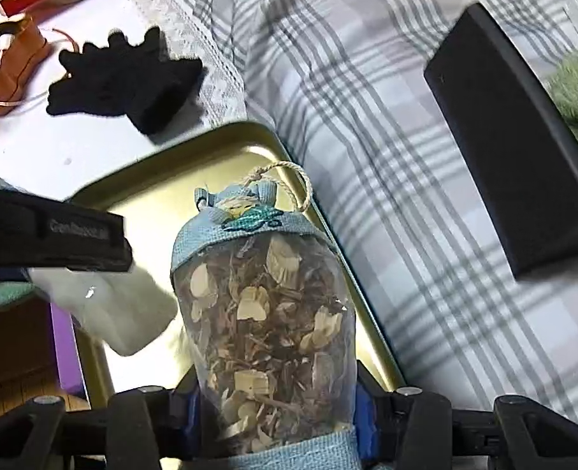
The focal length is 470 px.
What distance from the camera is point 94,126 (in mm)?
487

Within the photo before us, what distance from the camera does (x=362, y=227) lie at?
30.9cm

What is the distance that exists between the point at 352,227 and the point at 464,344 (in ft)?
0.36

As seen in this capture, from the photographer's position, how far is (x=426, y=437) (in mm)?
75

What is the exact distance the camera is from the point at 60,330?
35.6 centimetres

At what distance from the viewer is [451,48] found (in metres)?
0.28

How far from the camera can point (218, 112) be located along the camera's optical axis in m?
0.45

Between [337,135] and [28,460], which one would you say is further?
[337,135]

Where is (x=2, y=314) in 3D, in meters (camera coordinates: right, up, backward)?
(-0.356, -0.096, -0.511)

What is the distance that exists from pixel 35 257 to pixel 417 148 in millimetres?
238

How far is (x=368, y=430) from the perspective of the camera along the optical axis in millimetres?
100

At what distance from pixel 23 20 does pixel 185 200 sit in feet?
1.45

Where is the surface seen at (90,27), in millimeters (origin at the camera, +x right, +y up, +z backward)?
(-284, 302, -599)

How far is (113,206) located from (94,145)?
4.60 inches

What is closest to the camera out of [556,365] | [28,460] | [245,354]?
[28,460]

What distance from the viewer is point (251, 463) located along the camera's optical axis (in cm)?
9.9

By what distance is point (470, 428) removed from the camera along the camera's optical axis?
0.266 ft

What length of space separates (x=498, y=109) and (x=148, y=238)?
27.8cm

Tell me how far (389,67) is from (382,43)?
0.093ft

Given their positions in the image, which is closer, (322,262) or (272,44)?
(322,262)

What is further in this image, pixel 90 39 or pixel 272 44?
pixel 90 39

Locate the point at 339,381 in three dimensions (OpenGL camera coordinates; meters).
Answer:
(0.013, -0.036, -0.115)

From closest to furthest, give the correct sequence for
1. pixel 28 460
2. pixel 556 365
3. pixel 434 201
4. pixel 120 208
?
pixel 28 460, pixel 556 365, pixel 434 201, pixel 120 208
